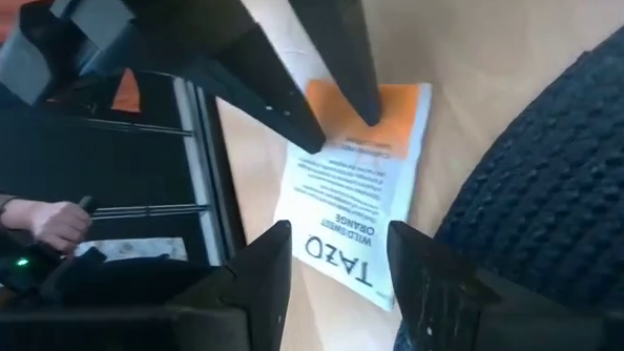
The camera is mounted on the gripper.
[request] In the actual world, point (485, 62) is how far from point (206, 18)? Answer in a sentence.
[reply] The real-world distance between point (485, 62) and point (206, 18) is approximately 3.2 in.
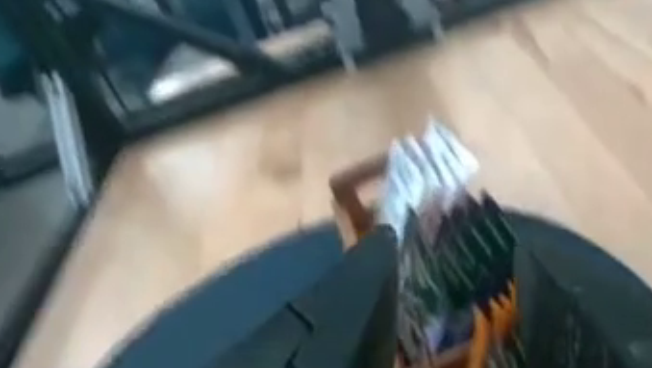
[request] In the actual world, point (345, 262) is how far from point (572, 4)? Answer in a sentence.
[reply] The real-world distance between point (345, 262) and point (572, 4) is approximately 25.7 in.
